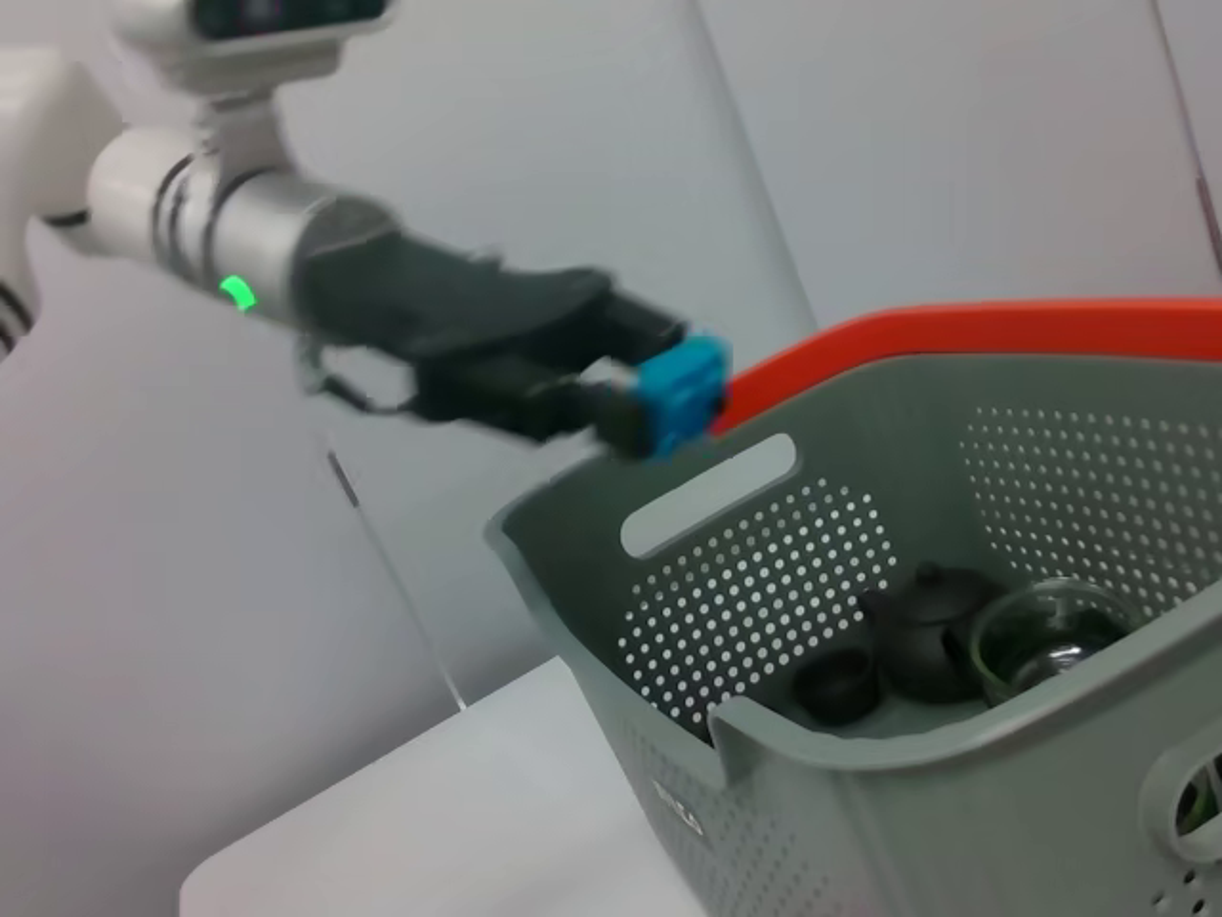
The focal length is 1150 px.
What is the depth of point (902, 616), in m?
0.603
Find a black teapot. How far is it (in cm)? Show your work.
Location: (923, 621)
Opposite edges: (907, 696), (937, 565)
Apparent span = √((937 − 907)² + (696 − 565)²) = 134 px
Real span ≈ 7.0 cm
Depth = focal length × real span ÷ apparent span = 1150 × 7.0 ÷ 134 = 60.1 cm
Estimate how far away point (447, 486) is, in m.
0.840
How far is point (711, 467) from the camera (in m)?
0.608
